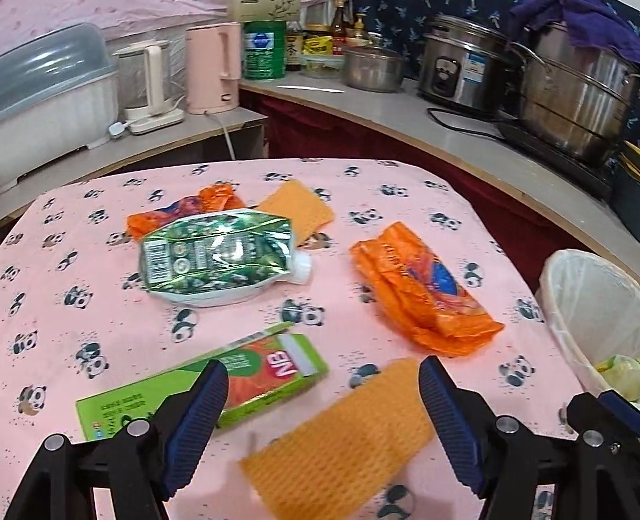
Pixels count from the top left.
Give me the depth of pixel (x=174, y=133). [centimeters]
Maybe 62.9 cm.

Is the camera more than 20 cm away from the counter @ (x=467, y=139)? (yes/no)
Yes.

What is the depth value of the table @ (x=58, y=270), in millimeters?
Close to 270 mm.

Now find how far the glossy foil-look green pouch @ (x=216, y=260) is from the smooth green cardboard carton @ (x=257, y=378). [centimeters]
Around 10.0 cm, point to point.

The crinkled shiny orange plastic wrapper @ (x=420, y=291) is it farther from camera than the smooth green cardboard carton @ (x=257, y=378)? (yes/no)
Yes.

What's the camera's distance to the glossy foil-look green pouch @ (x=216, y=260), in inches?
Depth: 9.5 in.

